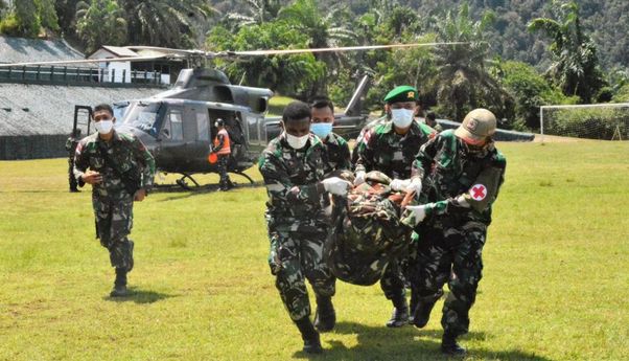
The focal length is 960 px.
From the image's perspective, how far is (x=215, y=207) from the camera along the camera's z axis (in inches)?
819

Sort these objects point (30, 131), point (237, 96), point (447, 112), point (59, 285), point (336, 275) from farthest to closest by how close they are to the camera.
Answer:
1. point (447, 112)
2. point (30, 131)
3. point (237, 96)
4. point (59, 285)
5. point (336, 275)

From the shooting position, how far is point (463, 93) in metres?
67.2

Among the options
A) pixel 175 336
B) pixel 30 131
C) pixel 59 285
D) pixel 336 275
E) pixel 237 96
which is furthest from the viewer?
pixel 30 131

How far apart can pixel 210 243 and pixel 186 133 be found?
11.0 m

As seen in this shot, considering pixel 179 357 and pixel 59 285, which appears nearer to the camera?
pixel 179 357

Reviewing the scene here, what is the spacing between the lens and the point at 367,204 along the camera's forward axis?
690cm

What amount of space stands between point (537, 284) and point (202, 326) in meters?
3.97

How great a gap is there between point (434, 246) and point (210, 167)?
19.4 meters

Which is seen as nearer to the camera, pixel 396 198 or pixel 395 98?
pixel 396 198

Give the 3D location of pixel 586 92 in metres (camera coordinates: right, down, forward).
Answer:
(19.87, -6.41, 70.06)

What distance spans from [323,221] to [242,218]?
1108 centimetres

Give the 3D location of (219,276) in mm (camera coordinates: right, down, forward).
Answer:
(-1171, 1190, 11883)

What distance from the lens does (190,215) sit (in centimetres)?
1941

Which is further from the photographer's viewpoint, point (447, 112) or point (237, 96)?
point (447, 112)

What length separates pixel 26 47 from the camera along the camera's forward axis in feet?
236

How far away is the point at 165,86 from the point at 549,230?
50.2m

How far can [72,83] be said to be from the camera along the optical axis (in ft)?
185

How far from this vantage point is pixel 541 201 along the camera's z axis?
2005cm

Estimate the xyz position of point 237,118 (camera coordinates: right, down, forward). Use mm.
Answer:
(-2209, -1773, 27609)

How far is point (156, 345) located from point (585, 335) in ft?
11.7

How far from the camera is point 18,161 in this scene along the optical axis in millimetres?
43531

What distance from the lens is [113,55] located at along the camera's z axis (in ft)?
237
